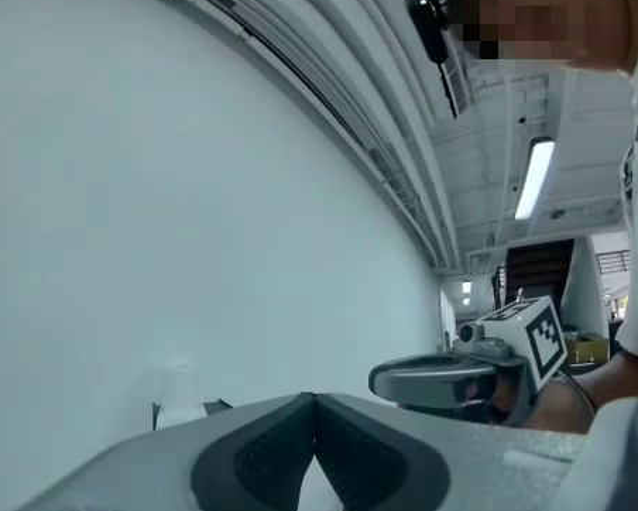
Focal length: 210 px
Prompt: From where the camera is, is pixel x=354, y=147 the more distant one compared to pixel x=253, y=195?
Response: yes

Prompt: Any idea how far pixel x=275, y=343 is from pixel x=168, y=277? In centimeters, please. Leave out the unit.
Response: 37.9

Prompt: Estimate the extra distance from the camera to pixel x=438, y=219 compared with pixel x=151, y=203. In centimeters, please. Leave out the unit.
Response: 190.3

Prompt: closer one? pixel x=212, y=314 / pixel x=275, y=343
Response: pixel x=212, y=314

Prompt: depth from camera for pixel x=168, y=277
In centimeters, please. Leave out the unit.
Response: 43.5

